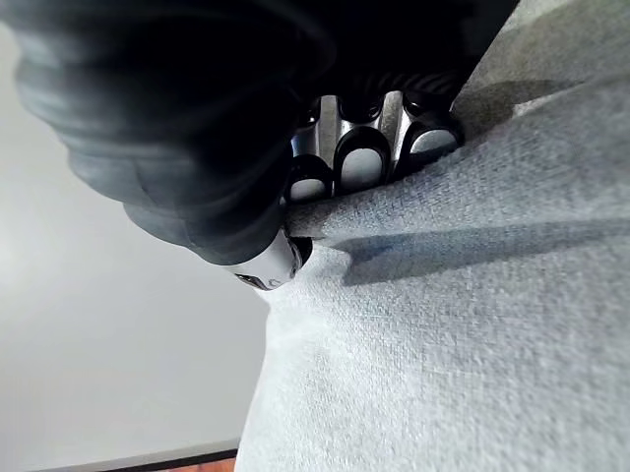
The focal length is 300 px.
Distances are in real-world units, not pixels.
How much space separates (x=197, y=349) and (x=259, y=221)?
619 mm

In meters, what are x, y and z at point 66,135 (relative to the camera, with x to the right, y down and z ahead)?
(-0.036, -0.017, 0.044)

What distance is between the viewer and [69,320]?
0.555 meters

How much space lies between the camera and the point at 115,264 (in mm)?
524

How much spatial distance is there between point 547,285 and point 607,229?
1.7 centimetres

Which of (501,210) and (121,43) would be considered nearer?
(121,43)

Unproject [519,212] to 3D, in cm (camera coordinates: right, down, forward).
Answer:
(5.2, -0.9, 7.3)

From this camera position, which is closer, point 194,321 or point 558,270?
point 558,270

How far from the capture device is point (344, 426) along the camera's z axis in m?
0.094

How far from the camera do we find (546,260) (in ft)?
0.232

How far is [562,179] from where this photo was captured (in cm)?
6.7

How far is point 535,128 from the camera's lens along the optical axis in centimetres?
7.3

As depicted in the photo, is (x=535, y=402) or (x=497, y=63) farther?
(x=497, y=63)

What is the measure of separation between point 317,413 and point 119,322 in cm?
59.1

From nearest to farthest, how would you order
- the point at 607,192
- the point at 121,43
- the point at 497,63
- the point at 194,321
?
1. the point at 121,43
2. the point at 607,192
3. the point at 497,63
4. the point at 194,321

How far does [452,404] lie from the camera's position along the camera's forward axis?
7.5 centimetres

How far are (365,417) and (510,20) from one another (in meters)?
0.128

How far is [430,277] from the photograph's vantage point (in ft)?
0.275

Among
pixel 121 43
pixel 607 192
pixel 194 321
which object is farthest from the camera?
pixel 194 321

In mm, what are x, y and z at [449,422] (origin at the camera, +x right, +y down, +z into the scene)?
(36, 44, 75)

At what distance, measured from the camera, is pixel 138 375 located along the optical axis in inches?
24.36

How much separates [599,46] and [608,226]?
45mm
